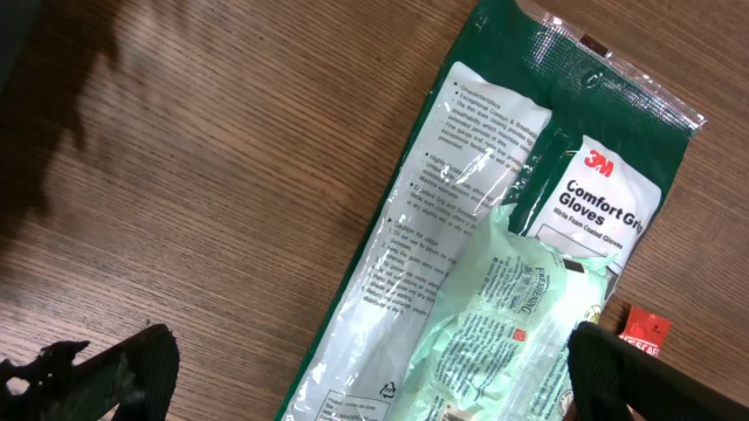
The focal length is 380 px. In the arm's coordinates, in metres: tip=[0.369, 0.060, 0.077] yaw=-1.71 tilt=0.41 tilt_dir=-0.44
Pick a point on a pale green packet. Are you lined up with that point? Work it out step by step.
Pale green packet: pixel (519, 292)
Where the gripper would land: (350, 269)
Error right in the image ≈ 0.065 m
Error up in the image ≈ -0.002 m
Image right, in the arm's axes = (cos(yaw), sin(yaw)) = (cos(-1.71), sin(-1.71)) = (-0.139, -0.990)
Image up, in the arm's axes = (-sin(yaw), cos(yaw)) = (0.990, -0.139)
Move = error right * image right + error up * image up = 0.065 * (-0.139, -0.990) + (-0.002) * (0.990, -0.139) = (-0.011, -0.064) m
Goal = tip + move = (0.369, 0.060) + (-0.011, -0.064) = (0.358, -0.004) m
Distance to move = sqrt((-0.011)^2 + (-0.064)^2) = 0.065 m
Lined up (within 0.02 m)? 0.065 >= 0.02, so no
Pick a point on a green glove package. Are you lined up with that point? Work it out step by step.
Green glove package: pixel (552, 133)
Where the gripper would land: (350, 269)
Error right in the image ≈ 0.096 m
Error up in the image ≈ 0.066 m
Image right, in the arm's axes = (cos(yaw), sin(yaw)) = (cos(-1.71), sin(-1.71)) = (-0.139, -0.990)
Image up, in the arm's axes = (-sin(yaw), cos(yaw)) = (0.990, -0.139)
Move = error right * image right + error up * image up = 0.096 * (-0.139, -0.990) + 0.066 * (0.990, -0.139) = (0.052, -0.104) m
Goal = tip + move = (0.369, 0.060) + (0.052, -0.104) = (0.421, -0.044) m
Distance to move = sqrt(0.052^2 + (-0.104)^2) = 0.116 m
Lined up (within 0.02 m)? 0.116 >= 0.02, so no
